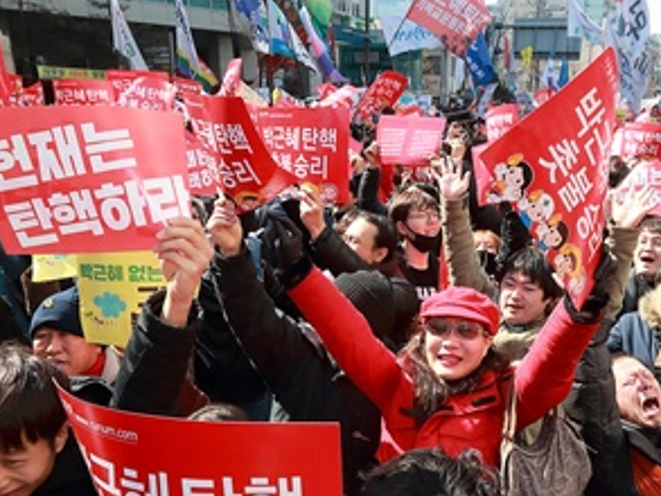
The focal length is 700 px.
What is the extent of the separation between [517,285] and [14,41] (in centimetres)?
3273

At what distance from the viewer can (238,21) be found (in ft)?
122

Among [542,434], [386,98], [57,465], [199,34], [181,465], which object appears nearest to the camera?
[181,465]

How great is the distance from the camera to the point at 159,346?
198 cm

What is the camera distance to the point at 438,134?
700 centimetres

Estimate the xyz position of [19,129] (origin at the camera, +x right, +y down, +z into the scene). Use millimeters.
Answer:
(-950, -355, 2390)

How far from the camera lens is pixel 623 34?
9.77 m

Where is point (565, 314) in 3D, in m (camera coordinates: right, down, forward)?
(0.77, 0.21, 2.20)

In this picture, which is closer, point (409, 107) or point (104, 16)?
point (409, 107)

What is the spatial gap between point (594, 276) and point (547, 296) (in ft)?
2.77

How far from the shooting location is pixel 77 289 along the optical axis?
114 inches

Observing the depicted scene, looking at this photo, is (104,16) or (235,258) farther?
(104,16)

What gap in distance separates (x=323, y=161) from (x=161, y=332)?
306 cm

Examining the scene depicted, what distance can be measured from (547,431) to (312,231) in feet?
5.13

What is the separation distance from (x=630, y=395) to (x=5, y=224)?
224 cm

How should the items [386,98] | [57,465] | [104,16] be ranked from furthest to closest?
[104,16] > [386,98] > [57,465]

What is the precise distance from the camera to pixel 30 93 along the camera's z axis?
10728mm

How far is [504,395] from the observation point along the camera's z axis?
249 centimetres

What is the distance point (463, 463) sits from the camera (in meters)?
1.61

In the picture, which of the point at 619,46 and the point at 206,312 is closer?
the point at 206,312

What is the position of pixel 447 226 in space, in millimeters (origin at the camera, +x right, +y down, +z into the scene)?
(633, -112, 3737)

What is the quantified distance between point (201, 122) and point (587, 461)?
243 centimetres

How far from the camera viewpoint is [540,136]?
2540mm
